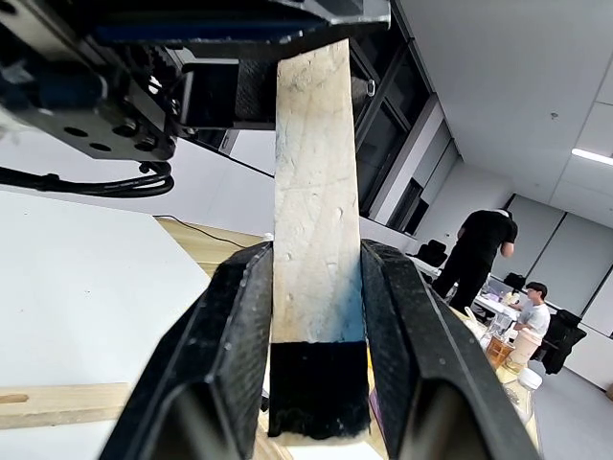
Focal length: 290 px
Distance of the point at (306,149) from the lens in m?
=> Looks like 0.099 m.
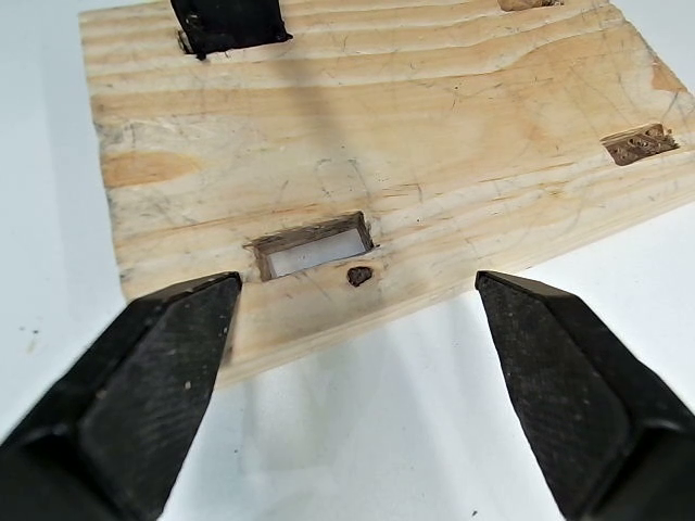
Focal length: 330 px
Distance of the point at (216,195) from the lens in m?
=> Looks like 0.112 m.
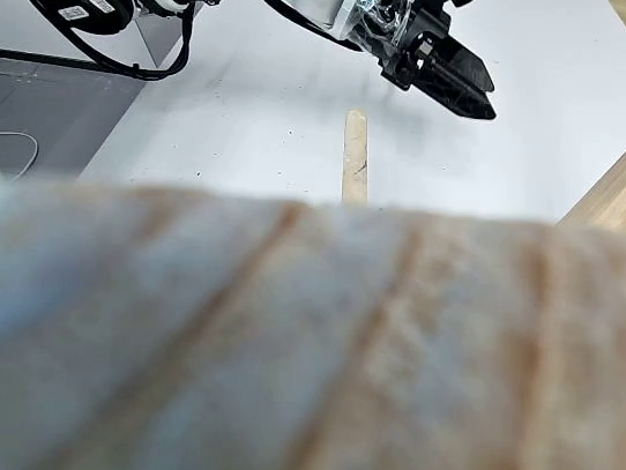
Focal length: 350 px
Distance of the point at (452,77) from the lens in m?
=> Looks like 0.323 m.
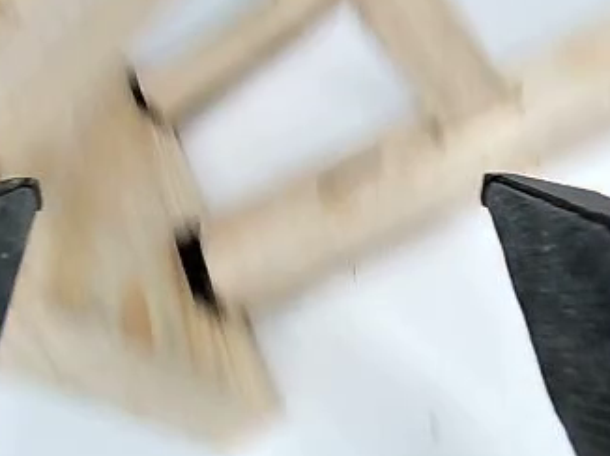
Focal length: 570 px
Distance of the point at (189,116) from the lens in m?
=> Looks like 0.303 m.
